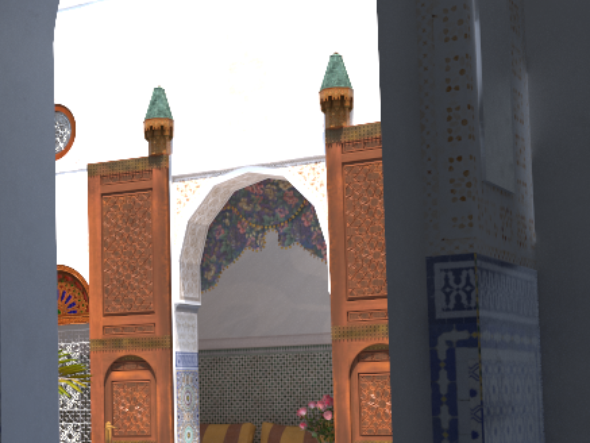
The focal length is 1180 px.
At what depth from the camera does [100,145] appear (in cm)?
768

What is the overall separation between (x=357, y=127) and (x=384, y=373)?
1392 millimetres

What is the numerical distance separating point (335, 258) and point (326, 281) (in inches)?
104

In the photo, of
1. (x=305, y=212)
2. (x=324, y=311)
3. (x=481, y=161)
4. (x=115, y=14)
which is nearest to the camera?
(x=481, y=161)

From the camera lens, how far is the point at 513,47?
1.91m

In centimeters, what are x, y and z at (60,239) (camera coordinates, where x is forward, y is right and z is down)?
(773, -155, 12)

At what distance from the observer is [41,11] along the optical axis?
6.53 ft

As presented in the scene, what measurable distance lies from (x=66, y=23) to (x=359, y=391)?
10.6 ft

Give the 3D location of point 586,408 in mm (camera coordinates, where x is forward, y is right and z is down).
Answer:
(1863, 446, 290)

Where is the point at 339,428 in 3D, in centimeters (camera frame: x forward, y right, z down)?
(662, 25, 116)

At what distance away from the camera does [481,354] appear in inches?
64.4

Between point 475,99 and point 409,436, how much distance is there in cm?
49

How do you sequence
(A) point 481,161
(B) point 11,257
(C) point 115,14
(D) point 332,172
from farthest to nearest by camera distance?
(C) point 115,14
(D) point 332,172
(B) point 11,257
(A) point 481,161

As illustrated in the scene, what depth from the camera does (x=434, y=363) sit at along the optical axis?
5.44 feet

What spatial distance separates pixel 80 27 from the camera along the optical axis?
310 inches

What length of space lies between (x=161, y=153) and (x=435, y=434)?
5850 mm

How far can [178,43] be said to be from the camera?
24.6 ft

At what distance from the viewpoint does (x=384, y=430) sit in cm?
653

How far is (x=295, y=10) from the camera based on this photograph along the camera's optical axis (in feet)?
23.4

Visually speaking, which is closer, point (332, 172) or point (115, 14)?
point (332, 172)

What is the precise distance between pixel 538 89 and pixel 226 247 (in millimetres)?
5603

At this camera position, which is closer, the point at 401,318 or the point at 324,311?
the point at 401,318

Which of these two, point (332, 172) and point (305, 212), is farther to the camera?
point (305, 212)
